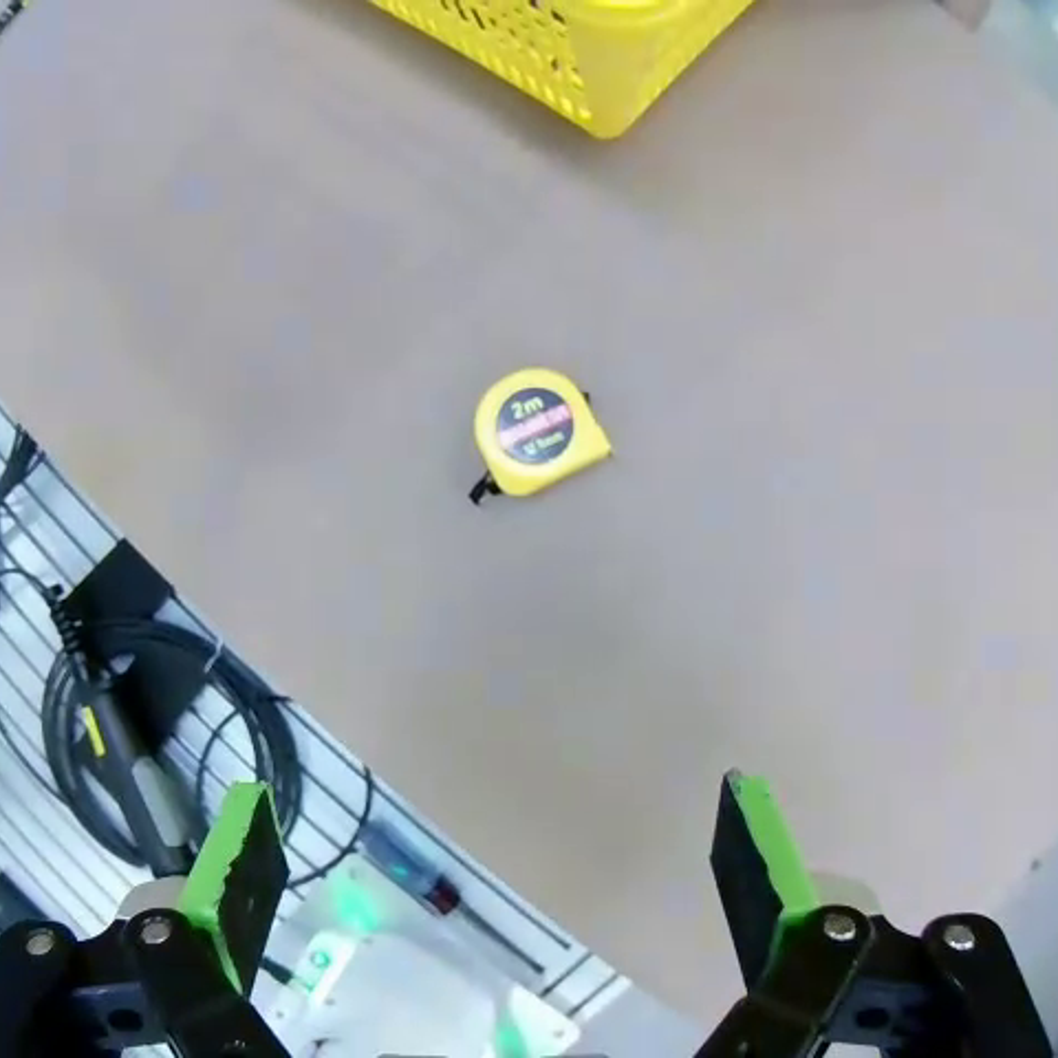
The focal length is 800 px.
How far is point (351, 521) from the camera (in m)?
0.428
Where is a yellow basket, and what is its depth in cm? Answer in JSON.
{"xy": [598, 60], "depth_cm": 29.0}
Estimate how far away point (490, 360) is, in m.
0.415
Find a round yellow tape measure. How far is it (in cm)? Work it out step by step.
Location: (538, 430)
Opposite edges: (481, 454), (587, 401)
Span in pixels = sqrt((587 - 481)^2 + (454 - 401)^2) = 119 px
Physical span: about 5.9 cm
Depth = focal length * physical span / span in pixels = 800 * 5.9 / 119 = 39.7 cm
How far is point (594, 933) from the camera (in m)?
0.420
